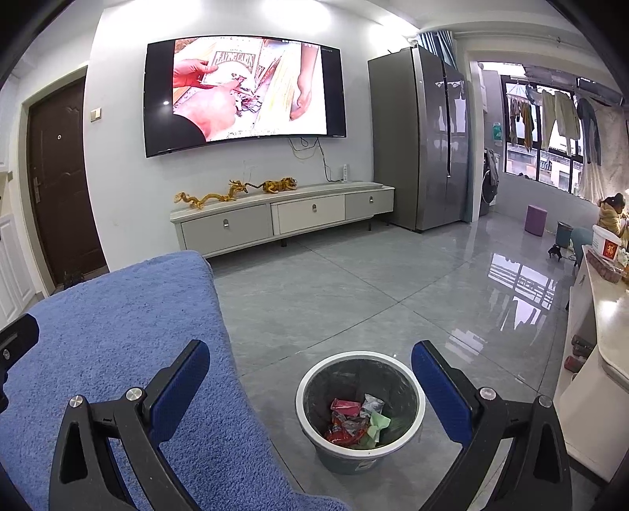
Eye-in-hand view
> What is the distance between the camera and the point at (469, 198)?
2.25 meters
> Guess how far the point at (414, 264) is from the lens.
1.49 meters
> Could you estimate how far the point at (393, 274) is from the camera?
1.38 meters
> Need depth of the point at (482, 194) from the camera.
2.49 meters
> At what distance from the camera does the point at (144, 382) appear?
0.20 meters
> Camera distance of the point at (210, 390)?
0.21 meters
